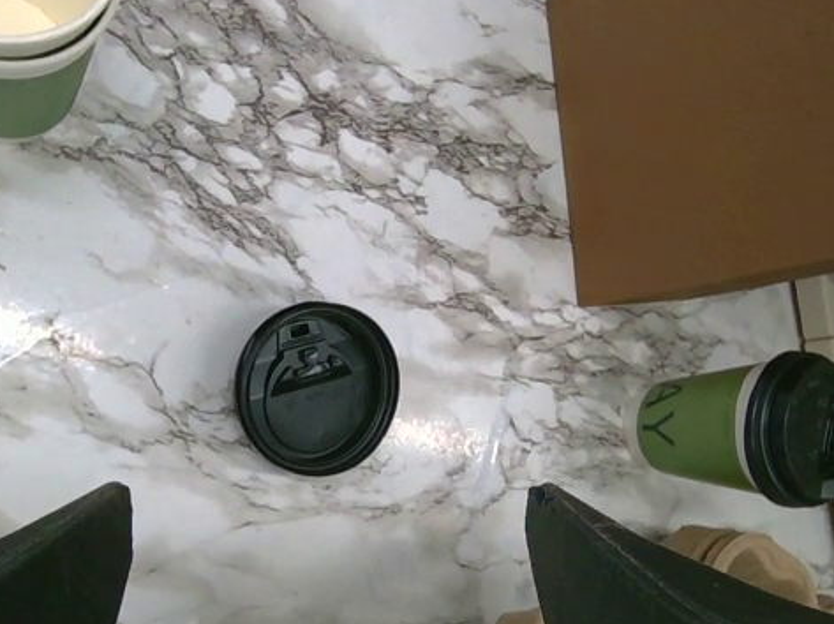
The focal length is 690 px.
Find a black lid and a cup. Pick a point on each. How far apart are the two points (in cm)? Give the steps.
Black lid: pixel (316, 390), depth ≈ 37.2 cm
Cup: pixel (780, 429), depth ≈ 37.4 cm
Difference in the image plane ≈ 25.4 cm
Depth difference = 37.4 - 37.2 = 0.2 cm
Distance = sqrt(difference in the image plane^2 + depth difference^2) = sqrt(25.4^2 + 0.2^2) = 25.4 cm
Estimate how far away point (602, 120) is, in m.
0.431
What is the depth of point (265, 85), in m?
0.381
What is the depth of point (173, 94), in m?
0.360
